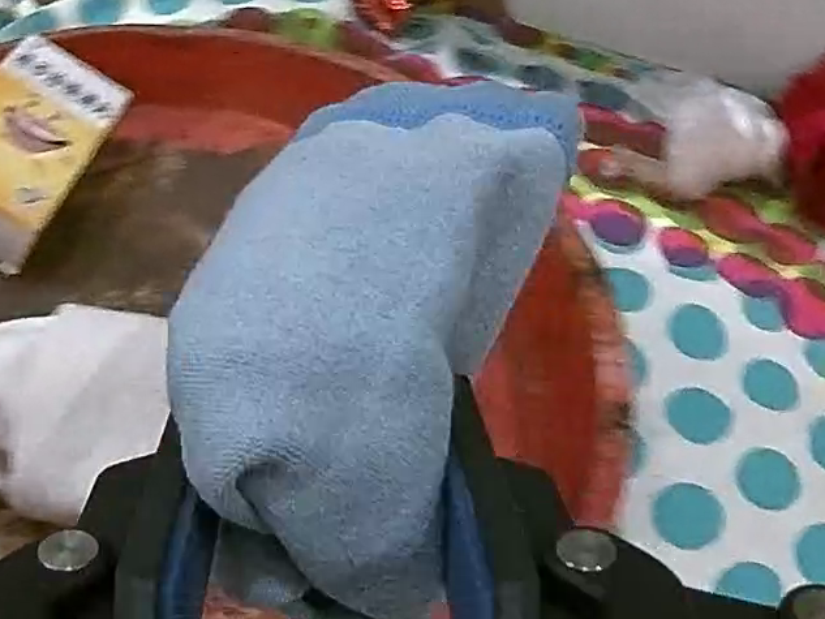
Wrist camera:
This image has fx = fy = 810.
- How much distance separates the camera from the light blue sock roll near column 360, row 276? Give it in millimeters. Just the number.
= 102
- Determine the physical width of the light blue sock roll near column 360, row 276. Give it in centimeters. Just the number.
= 4.1
